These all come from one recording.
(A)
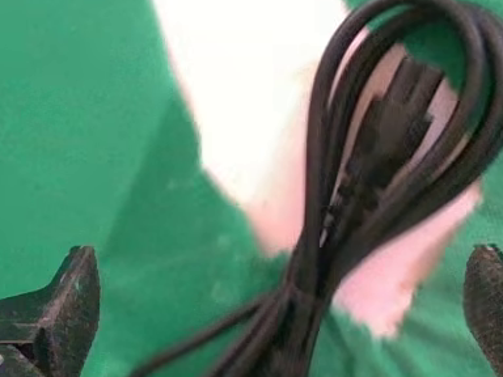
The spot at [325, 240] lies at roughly 20.2 cm from the camera.
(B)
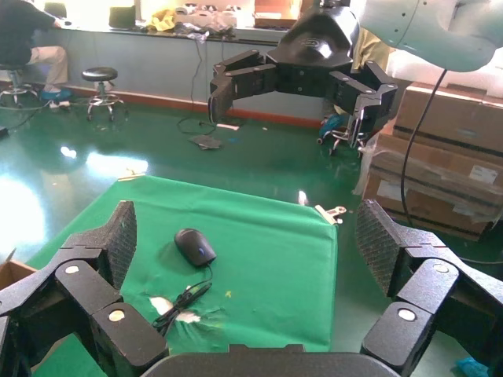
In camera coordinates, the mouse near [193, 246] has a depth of 66.7 cm.
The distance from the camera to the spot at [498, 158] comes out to 167.2 cm.
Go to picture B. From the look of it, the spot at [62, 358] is 49.0 cm from the camera.
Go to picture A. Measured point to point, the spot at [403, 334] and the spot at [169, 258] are 9.6 cm apart.
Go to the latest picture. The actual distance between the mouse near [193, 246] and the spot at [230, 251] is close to 8.0 cm.
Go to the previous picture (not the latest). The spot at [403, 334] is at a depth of 21.2 cm.
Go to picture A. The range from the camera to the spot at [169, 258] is 22.8 cm.
